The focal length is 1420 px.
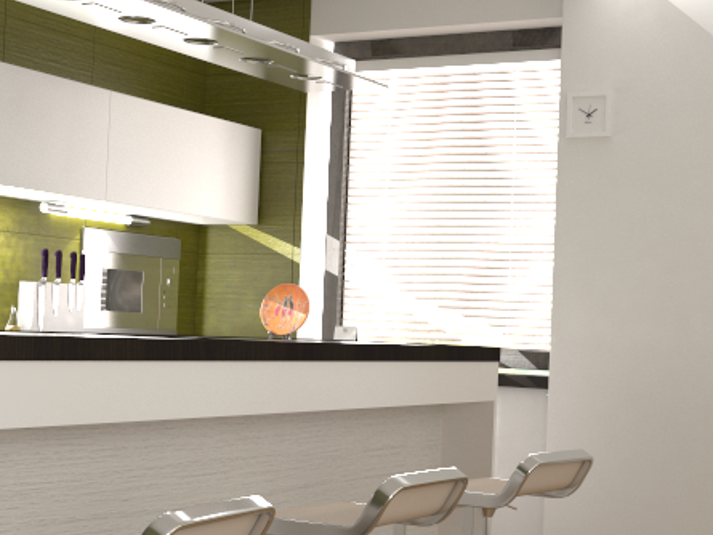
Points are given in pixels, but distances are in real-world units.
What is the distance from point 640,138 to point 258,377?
2303mm

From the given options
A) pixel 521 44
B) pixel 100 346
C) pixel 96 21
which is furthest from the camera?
pixel 521 44

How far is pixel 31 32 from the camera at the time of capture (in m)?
5.63

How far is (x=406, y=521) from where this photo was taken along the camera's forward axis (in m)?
3.48

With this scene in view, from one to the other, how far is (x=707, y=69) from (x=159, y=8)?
2467 mm

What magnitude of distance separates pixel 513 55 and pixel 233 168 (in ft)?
4.32

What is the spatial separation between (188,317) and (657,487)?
234 centimetres

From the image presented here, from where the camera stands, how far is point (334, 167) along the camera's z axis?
6.46 m

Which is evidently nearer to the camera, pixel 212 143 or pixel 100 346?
pixel 100 346

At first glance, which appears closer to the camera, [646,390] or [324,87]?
[324,87]

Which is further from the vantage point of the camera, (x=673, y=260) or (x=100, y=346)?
(x=673, y=260)

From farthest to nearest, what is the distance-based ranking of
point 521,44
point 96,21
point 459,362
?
point 521,44 > point 459,362 > point 96,21

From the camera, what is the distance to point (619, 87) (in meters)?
5.53

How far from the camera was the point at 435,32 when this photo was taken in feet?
20.3

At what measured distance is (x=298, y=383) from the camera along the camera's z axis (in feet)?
13.0

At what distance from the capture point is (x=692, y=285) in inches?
210

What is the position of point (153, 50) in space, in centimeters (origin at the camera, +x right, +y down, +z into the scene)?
(-90, -96, 630)

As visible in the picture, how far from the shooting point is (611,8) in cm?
556

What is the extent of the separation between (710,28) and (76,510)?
10.3ft

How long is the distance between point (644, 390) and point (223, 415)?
227 cm

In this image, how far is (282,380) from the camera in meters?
3.89

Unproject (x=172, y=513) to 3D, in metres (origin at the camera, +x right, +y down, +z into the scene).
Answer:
(-0.31, 0.42, 2.40)

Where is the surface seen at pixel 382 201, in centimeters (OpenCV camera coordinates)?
(12, -30, 638)
